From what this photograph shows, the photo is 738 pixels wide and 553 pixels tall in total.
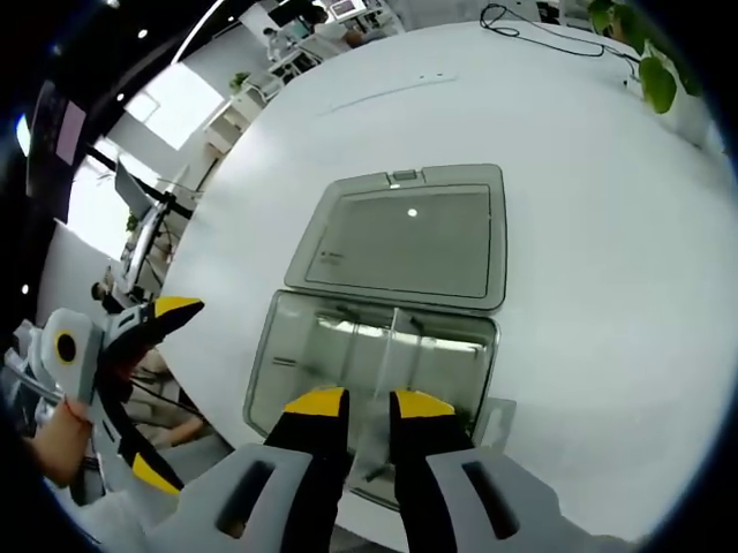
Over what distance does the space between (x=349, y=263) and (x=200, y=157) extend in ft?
16.763

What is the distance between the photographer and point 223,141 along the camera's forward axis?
3.228m

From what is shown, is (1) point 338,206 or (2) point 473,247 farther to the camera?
(1) point 338,206

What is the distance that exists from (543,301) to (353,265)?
141mm

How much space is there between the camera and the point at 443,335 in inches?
6.23

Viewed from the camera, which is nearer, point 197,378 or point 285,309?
point 285,309

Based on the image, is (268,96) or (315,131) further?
(268,96)

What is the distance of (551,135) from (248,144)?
2.389ft

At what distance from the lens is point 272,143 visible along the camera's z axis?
46.2 centimetres

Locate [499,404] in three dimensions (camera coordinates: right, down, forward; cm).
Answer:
(6.2, 5.8, 9.4)

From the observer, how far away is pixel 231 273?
0.323m

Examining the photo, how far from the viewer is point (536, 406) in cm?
11.3

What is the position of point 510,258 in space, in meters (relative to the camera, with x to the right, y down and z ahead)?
(0.103, -0.018, 0.157)

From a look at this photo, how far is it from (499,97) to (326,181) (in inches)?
10.28

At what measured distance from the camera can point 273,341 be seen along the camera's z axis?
179 millimetres

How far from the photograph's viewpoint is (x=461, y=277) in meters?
0.142

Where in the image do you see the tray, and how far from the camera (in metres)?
(290, 346), 0.194 metres

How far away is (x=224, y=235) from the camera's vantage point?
387 mm
